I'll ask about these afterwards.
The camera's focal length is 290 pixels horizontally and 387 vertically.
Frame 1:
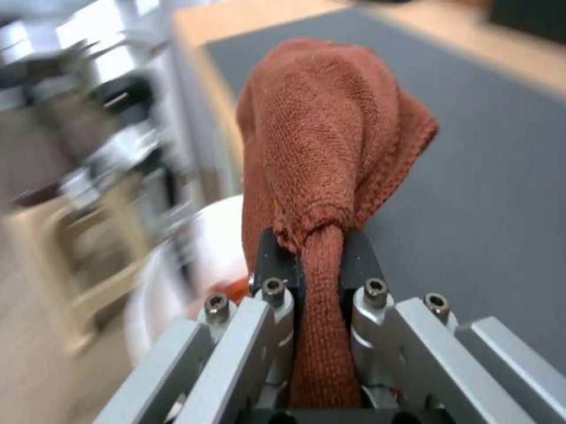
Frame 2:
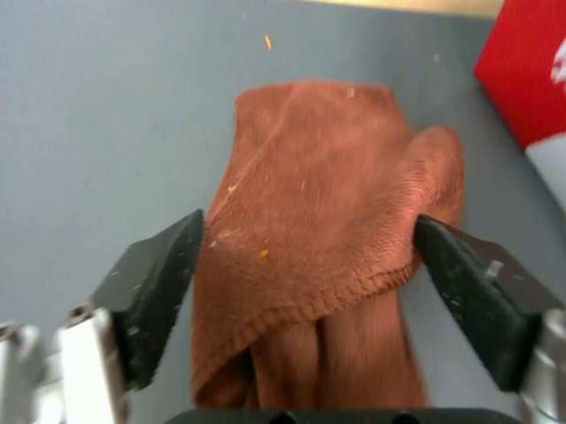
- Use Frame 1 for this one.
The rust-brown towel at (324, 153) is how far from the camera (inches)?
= 4.7
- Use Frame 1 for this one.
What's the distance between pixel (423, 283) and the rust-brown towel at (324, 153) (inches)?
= 6.5
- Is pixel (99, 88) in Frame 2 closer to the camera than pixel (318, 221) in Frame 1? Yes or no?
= No
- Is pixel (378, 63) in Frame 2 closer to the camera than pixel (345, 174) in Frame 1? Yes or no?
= No
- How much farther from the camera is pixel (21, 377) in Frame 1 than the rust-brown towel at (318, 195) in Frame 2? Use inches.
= 26.4
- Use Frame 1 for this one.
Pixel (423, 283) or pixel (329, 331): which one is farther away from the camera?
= pixel (423, 283)
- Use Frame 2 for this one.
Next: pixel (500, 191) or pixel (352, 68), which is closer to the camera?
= pixel (500, 191)
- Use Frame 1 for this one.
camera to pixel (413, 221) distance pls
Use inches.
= 10.9
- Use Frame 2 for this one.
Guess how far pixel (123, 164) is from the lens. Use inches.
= 9.4
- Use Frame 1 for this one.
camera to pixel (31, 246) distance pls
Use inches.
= 29.2
